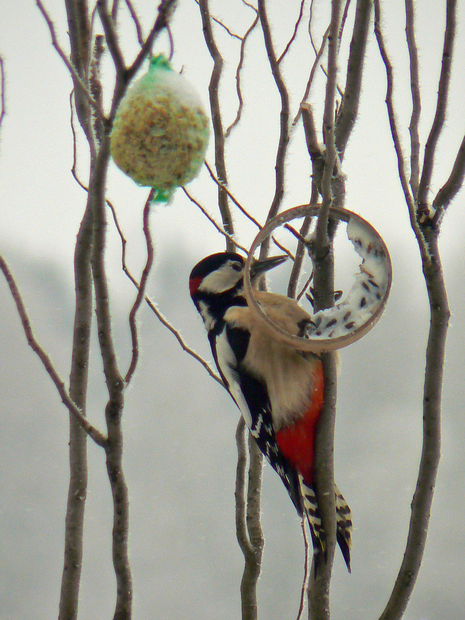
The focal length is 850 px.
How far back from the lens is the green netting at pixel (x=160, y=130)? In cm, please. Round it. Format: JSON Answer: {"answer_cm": 51}
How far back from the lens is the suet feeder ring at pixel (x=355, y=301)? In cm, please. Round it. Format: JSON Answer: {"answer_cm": 54}
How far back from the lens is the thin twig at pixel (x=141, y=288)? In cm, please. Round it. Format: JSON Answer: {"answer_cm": 55}
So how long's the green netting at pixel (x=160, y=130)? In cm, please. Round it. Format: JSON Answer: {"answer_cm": 9}
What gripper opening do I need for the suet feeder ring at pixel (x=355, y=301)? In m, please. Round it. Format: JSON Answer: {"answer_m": 0.09}
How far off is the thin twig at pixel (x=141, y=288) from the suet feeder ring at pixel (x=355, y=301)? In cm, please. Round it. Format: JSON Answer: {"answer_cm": 14}
